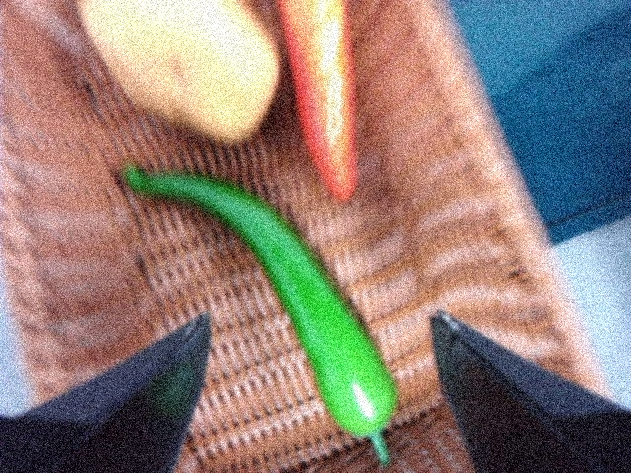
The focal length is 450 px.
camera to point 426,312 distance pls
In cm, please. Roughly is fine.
23 cm
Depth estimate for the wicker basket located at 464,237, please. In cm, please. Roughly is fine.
20 cm
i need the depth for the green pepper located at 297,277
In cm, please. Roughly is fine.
20 cm
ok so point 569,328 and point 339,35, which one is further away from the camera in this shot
point 339,35
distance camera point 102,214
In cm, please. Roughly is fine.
21 cm
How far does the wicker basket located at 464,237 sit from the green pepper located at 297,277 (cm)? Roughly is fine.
8 cm
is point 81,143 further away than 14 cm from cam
yes
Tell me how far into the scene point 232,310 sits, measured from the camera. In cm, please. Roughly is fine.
23 cm
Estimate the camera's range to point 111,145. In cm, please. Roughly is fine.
23 cm
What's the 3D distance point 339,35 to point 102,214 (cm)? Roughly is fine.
14 cm
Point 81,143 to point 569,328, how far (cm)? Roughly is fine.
23 cm
